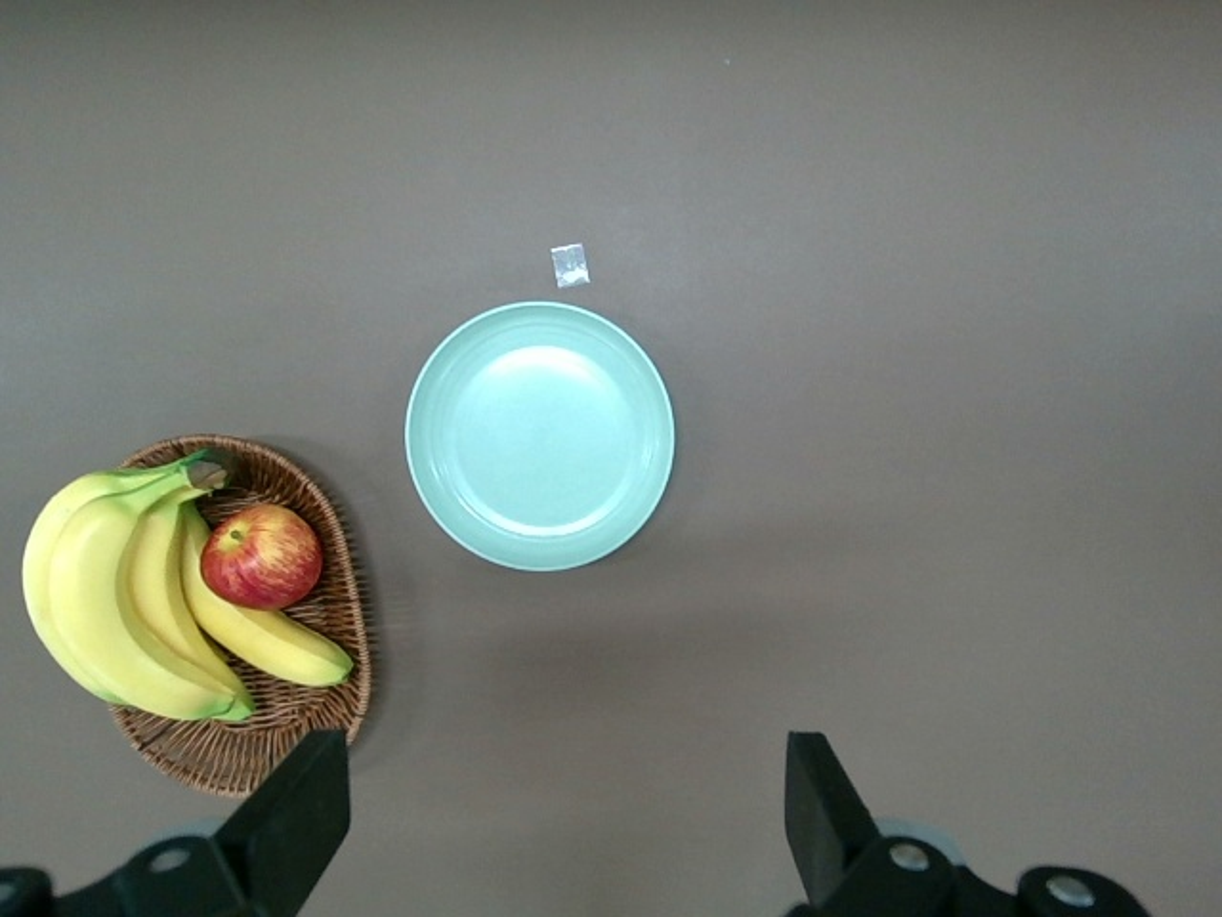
Before I pick it up, is the plate at (541, 421) wider than 12 centimeters? (yes/no) -> yes
In three-dimensional space, how far apart are the plate at (541, 421) and the small pale scrap at (569, 256)? -> approximately 12.5 centimeters
Estimate how far from the lens the plate at (541, 421) is. -> approximately 56.0 centimeters
